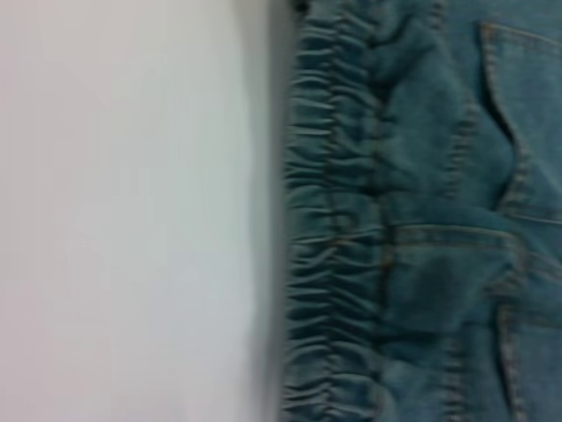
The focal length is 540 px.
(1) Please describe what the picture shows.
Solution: The picture shows a close, slightly blurry view of a blue denim garment with a gathered waistband and stitched pockets, beside a plain whitish surface.
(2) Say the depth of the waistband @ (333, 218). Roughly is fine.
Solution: 24 centimeters
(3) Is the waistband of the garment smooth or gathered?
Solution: The waistband is gathered into ruffles.
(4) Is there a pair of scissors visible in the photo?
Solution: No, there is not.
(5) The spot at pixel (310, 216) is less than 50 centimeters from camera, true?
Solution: Yes
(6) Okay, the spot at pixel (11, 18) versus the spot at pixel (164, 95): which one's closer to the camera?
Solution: The spot at pixel (11, 18)
